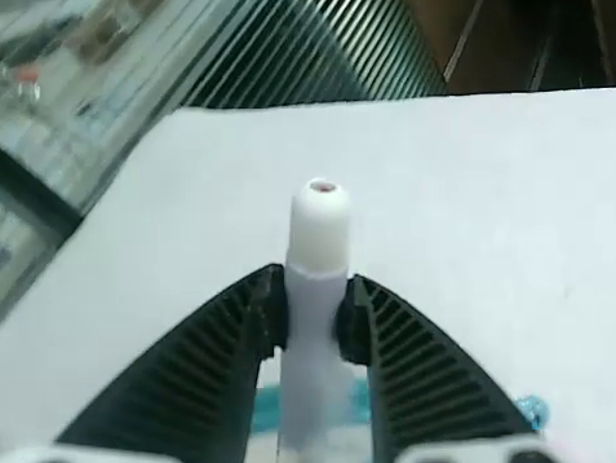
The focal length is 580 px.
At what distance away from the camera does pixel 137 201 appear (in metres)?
0.67

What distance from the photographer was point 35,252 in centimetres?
70.0

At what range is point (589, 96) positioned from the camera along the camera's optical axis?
0.44 metres

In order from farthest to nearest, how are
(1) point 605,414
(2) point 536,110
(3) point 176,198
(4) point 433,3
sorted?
(4) point 433,3 > (3) point 176,198 > (2) point 536,110 > (1) point 605,414

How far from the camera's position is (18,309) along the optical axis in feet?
2.11

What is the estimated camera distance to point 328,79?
3.430ft

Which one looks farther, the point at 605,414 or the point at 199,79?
the point at 199,79

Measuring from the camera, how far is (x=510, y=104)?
0.48 meters

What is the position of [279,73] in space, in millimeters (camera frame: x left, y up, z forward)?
(47, 263, 960)

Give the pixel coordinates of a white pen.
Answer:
(315,242)

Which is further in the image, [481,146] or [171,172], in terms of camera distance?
[171,172]

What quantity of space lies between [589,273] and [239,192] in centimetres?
34.2

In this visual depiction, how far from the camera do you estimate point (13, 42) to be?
2.213ft

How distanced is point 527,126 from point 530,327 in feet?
0.58

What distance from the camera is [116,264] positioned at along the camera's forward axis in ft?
1.99

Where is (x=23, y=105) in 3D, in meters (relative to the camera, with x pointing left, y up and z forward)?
(0.328, 0.146, 0.689)

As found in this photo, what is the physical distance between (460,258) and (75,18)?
578 millimetres
